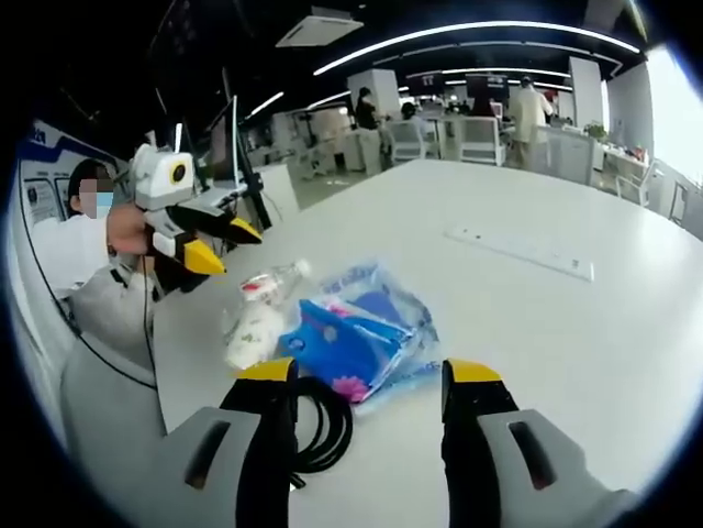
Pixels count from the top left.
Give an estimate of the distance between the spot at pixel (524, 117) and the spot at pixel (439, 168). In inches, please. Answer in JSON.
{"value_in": 77}
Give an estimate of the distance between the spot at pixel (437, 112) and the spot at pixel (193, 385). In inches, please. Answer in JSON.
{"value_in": 147}
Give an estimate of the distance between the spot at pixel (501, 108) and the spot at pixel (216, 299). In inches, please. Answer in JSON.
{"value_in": 137}
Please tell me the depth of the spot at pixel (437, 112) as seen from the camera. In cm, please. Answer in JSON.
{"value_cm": 283}
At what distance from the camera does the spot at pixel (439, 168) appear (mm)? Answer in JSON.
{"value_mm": 838}
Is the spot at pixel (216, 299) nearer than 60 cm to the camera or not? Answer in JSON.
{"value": true}
